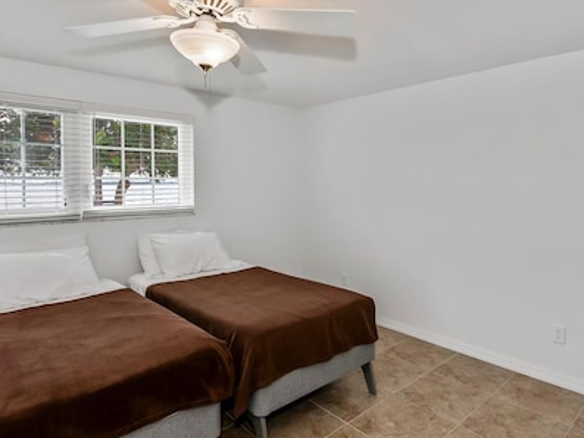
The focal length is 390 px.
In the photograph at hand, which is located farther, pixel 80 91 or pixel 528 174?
pixel 80 91

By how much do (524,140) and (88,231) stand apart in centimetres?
339

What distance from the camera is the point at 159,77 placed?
10.9 feet

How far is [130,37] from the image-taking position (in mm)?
2443

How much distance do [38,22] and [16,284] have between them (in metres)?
1.54

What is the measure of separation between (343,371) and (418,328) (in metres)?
1.34

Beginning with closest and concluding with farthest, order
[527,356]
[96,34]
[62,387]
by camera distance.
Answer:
[62,387]
[96,34]
[527,356]

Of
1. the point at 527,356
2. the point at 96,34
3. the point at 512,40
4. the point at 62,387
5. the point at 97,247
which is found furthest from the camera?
the point at 97,247

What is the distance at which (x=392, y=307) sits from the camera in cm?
366

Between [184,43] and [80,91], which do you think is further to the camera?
[80,91]

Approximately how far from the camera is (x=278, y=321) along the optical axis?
84.7 inches

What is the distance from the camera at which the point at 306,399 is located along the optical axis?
8.36 ft

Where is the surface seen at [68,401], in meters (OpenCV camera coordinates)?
(-0.80, 0.67, 1.47)

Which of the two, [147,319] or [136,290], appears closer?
[147,319]

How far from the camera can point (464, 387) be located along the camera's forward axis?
2581mm

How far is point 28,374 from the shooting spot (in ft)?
5.28

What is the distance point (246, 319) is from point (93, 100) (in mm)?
2252

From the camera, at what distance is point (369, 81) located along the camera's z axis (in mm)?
3277

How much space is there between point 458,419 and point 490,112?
216cm

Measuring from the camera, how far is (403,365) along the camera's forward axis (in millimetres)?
2929

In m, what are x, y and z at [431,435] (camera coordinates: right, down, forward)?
(0.79, 1.21, 2.10)

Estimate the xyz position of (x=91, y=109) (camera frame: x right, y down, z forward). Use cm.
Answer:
(-156, -86, 319)

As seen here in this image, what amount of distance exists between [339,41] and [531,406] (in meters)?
2.58
